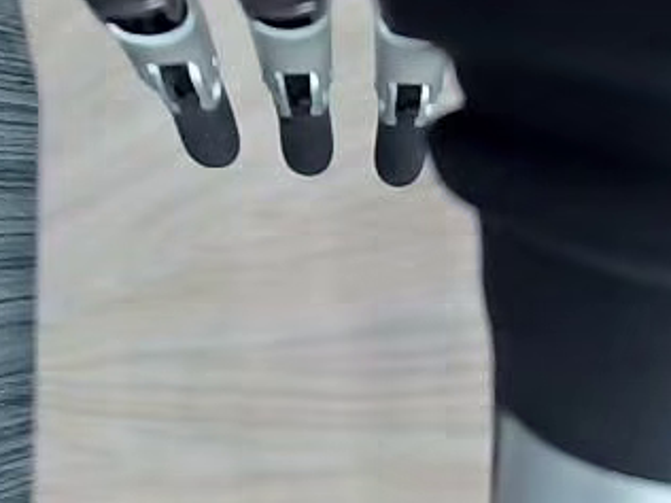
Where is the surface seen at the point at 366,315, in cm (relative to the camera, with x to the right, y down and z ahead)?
(2.0, 4.2, 41.6)

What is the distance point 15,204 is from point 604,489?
2.202 feet

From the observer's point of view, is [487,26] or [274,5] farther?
[274,5]

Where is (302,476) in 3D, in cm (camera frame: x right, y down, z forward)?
(-2.3, 16.2, 45.6)

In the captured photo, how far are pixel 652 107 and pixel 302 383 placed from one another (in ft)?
1.372

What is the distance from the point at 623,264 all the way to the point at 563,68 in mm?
17

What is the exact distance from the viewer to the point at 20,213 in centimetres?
65.0

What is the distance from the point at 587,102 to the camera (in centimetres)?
5.1

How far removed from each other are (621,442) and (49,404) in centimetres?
64.6

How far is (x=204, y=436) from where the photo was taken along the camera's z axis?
51.3 cm

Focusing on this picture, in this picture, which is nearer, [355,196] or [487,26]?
[487,26]

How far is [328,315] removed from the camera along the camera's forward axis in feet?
1.424

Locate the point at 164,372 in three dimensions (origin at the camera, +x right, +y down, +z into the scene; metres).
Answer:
(-0.139, 0.100, 0.534)

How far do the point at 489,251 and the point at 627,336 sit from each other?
0.018 meters

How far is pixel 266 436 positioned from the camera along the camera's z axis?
474 mm

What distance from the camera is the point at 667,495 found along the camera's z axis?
0.060 m

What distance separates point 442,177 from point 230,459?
0.473m

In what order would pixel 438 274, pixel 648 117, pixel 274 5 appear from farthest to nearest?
pixel 438 274
pixel 274 5
pixel 648 117

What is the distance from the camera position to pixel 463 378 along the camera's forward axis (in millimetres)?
378

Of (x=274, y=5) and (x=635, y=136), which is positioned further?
(x=274, y=5)

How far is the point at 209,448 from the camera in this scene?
20.13 inches

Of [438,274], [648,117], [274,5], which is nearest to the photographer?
[648,117]

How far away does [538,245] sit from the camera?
0.060 m
